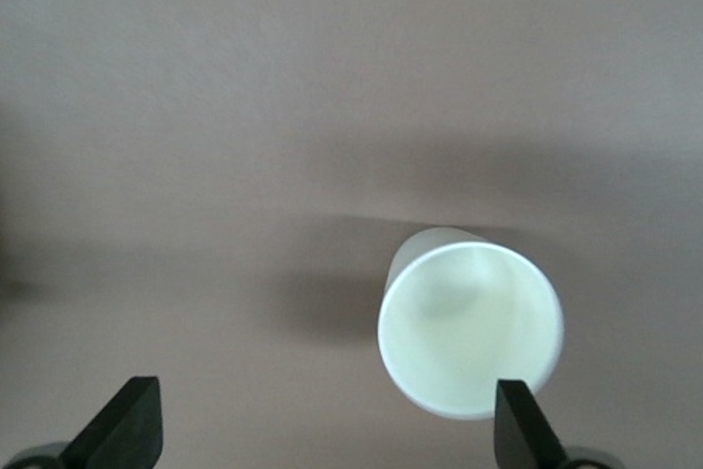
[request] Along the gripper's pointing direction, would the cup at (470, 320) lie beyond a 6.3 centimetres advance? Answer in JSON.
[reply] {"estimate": true}
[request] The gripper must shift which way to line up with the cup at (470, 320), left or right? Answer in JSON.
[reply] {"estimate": "right"}
